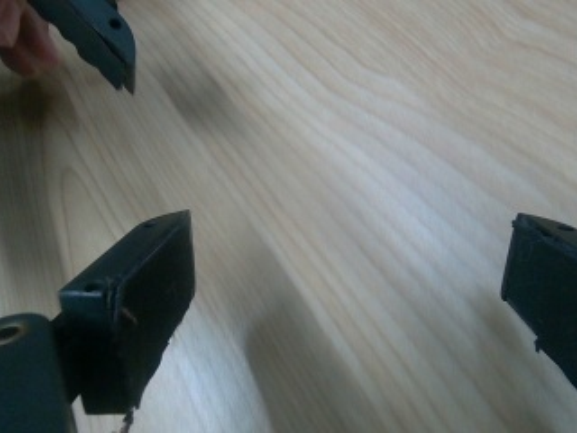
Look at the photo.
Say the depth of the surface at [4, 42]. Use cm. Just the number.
12.9
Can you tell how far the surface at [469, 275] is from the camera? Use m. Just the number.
0.111
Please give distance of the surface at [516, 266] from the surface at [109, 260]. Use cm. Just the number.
8.2
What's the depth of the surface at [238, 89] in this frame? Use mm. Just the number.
172
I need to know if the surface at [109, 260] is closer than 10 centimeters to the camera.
Yes
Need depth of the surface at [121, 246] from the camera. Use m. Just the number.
0.075
